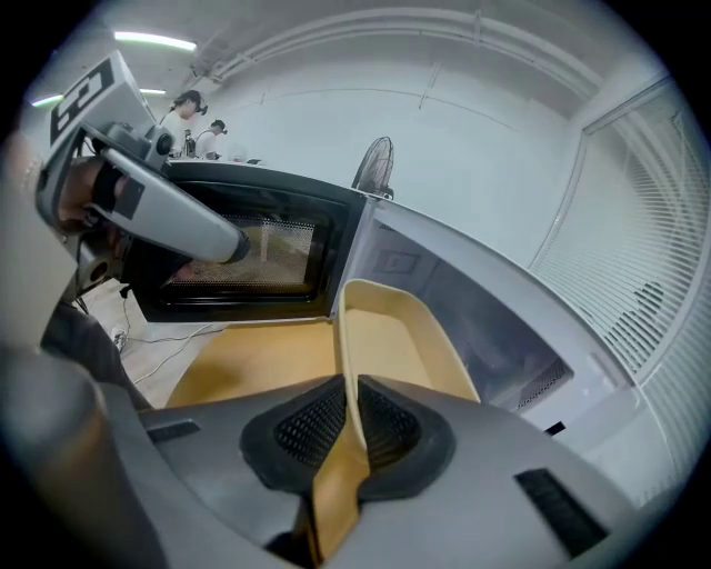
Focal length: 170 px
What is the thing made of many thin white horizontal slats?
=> It is a set of window blinds.
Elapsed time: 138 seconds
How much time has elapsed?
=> 138 seconds have elapsed.
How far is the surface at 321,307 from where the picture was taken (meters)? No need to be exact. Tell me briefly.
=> Its depth is about 0.31m.
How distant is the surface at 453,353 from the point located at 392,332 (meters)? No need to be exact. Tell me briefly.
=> Roughly 0.07m.
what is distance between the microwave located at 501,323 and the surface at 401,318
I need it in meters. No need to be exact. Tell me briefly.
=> About 0.29m, straight-line.
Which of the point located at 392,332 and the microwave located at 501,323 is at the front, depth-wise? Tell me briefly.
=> The closer one is the point located at 392,332.
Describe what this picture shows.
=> A gripper holds a tan tray at the opening of a white microwave with its dark door open, in a white room with a fan, window blinds and people in the background.
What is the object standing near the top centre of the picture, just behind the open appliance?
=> A fan
